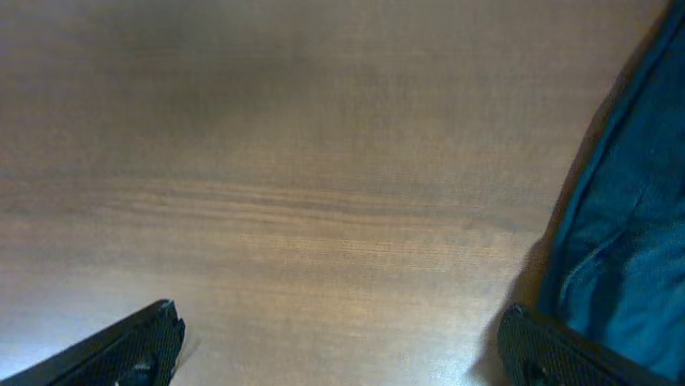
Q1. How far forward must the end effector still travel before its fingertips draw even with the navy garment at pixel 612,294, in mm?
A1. 145 mm ahead.

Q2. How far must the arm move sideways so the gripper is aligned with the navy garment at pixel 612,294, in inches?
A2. It comes to 8.5 in to the right.

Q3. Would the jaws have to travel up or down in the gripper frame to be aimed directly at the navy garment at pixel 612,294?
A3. You'd move down.

